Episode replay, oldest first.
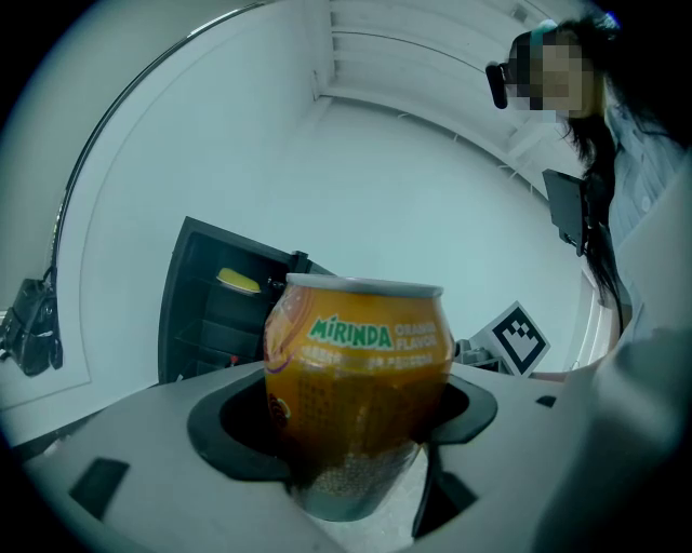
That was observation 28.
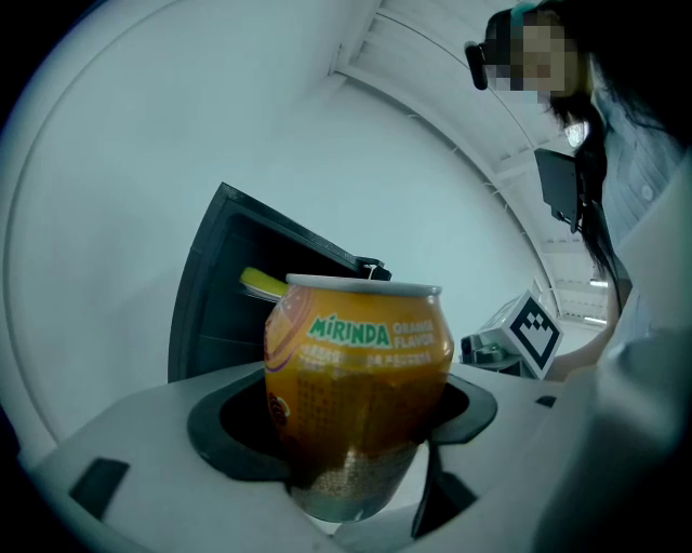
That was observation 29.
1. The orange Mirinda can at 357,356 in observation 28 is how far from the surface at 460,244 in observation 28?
Around 1.401 m.
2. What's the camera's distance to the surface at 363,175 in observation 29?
Around 1.053 m.
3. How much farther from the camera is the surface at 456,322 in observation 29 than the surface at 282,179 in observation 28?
0.259 m.
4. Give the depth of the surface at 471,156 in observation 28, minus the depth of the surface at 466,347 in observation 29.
0.992 m.
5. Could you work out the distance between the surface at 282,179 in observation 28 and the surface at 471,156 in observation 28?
Around 1.784 m.
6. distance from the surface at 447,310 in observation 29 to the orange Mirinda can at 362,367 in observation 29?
Around 1.583 m.
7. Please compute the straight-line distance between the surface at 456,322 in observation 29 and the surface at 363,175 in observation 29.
Around 1.531 m.
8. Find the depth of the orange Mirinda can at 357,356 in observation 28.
Around 0.056 m.
